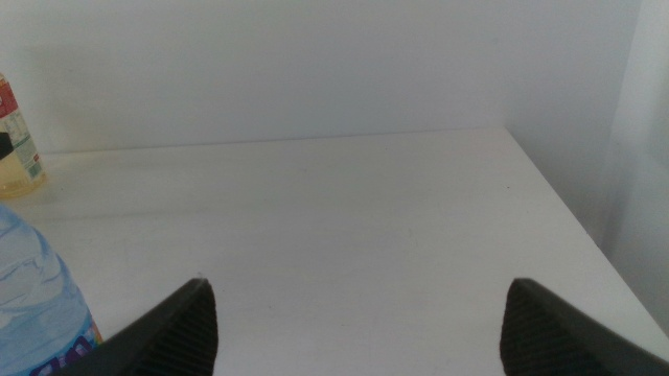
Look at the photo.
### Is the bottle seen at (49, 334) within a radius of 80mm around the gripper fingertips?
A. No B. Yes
A

